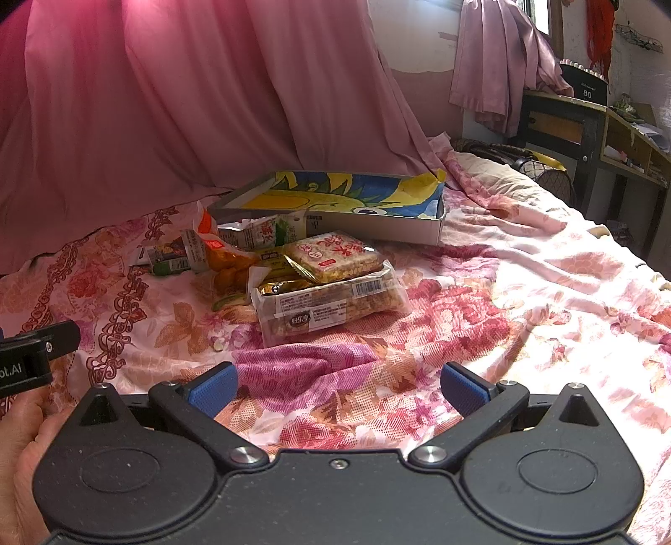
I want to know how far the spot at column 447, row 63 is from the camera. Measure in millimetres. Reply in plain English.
The estimated depth of the spot at column 447, row 63 from the camera is 705 mm.

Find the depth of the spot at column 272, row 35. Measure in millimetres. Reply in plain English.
The camera sees the spot at column 272, row 35 at a depth of 484 mm.

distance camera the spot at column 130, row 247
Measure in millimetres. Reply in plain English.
From the viewpoint of this photo, the spot at column 130, row 247 is 417 mm away.

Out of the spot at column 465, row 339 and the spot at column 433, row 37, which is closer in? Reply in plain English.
In the depth comparison of the spot at column 465, row 339 and the spot at column 433, row 37, the closer one is the spot at column 465, row 339.

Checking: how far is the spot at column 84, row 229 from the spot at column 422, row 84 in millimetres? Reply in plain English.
distance from the spot at column 84, row 229 to the spot at column 422, row 84 is roughly 909 mm

